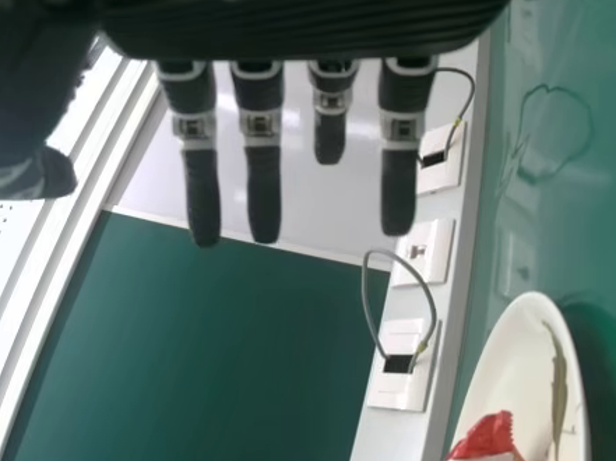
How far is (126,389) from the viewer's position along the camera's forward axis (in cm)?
65.9

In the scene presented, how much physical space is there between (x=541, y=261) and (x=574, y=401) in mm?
150

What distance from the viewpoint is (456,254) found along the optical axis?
59.6 centimetres

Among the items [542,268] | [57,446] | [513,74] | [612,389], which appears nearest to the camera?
[612,389]

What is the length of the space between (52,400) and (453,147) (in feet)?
2.197

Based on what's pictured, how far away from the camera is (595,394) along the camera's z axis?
18.6 centimetres

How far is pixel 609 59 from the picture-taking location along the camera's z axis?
0.228m

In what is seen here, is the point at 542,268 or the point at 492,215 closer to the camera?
the point at 542,268

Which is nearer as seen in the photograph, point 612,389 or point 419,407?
point 612,389

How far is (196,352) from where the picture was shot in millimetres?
679

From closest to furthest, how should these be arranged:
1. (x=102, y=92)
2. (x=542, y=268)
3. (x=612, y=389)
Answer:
(x=612, y=389) → (x=542, y=268) → (x=102, y=92)

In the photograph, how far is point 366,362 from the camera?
651 mm

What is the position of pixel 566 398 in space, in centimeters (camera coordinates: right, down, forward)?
(11.4, 7.7, 20.4)

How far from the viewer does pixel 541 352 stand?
0.263m

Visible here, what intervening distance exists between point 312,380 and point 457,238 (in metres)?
0.256

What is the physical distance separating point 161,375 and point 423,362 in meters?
0.348

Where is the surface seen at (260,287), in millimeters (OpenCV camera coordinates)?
(-66, 80, 717)

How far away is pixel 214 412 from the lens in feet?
2.092

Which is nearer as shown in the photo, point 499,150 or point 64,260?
point 499,150

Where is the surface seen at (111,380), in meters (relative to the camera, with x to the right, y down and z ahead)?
(-0.270, 0.215, 0.666)

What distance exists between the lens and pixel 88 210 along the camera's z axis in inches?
31.59

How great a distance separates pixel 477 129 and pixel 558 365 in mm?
504

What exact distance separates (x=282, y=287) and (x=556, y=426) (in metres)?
0.526
